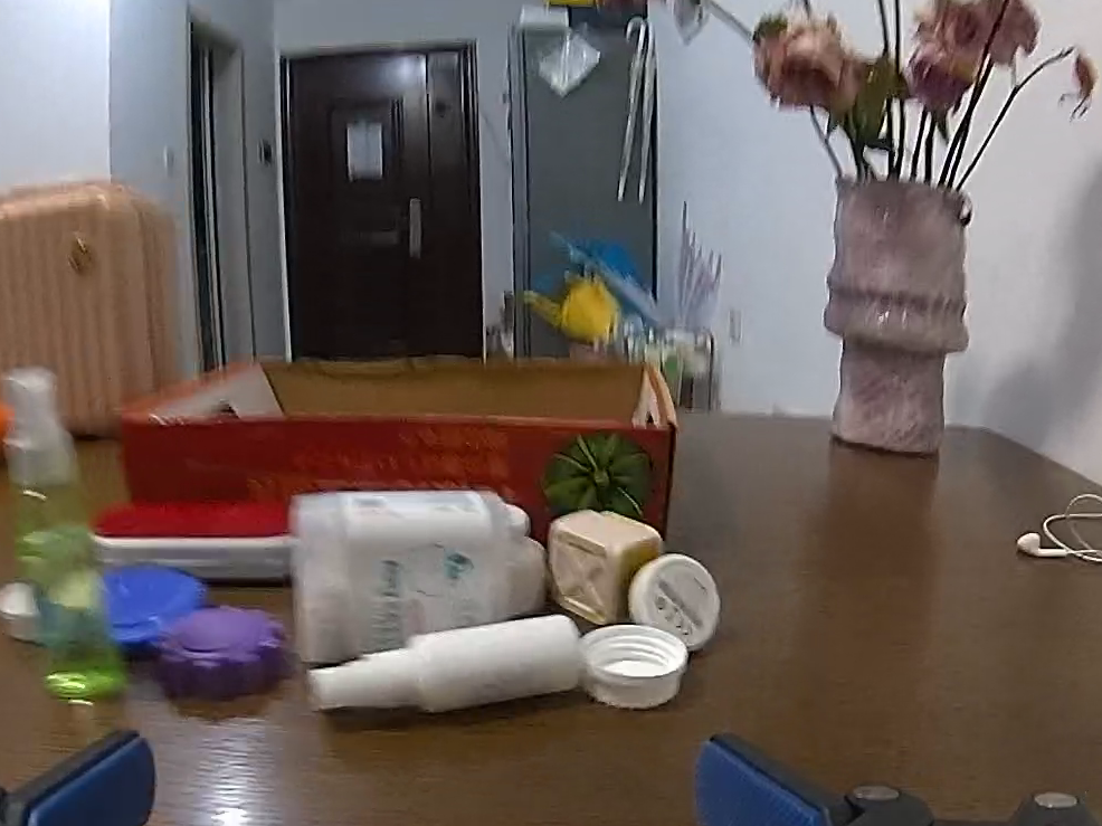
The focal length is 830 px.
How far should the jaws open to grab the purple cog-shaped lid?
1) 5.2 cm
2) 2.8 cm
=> 1)
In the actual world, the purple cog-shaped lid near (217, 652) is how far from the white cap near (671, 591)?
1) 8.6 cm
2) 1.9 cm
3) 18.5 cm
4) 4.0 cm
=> 3)
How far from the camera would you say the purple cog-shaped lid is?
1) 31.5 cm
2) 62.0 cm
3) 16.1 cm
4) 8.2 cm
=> 1)
